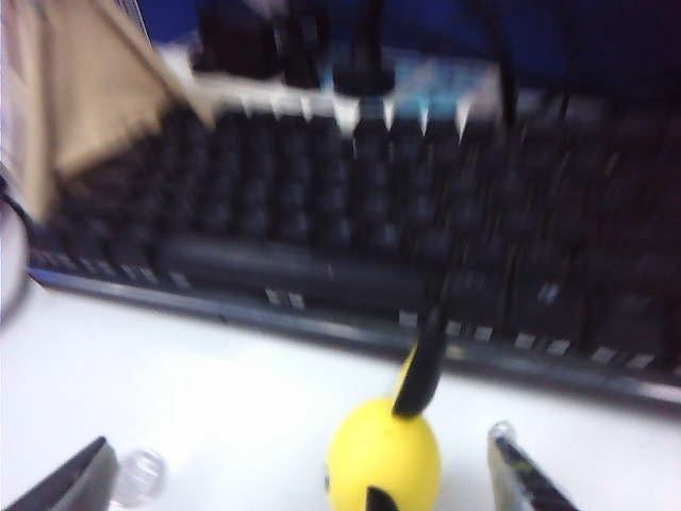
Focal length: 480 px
Estimate how far from the lens the spot at (139, 158) is. Approximately 259 mm
I'm trying to figure out if the spot at (99, 52) or the spot at (508, 201) is closer to the camera. Which? The spot at (508, 201)
What's the distance from my viewpoint to the spot at (306, 208)? Approximately 209 mm
